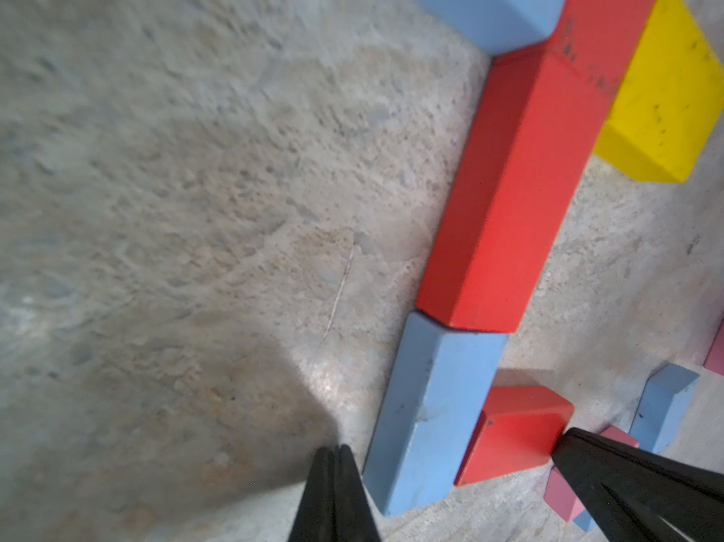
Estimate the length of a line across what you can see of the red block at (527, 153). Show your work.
True size ≈ 3.3 cm
Edge pixels: (471, 130), (581, 175)
Size in pixels = √((581 - 471)² + (175 - 130)²) = 119 px
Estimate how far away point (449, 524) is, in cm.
15.2
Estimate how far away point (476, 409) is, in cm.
9.8
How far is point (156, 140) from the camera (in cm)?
5.7
